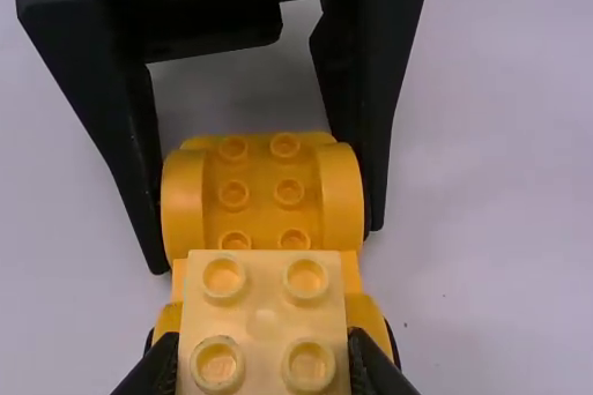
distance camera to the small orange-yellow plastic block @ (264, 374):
8 cm
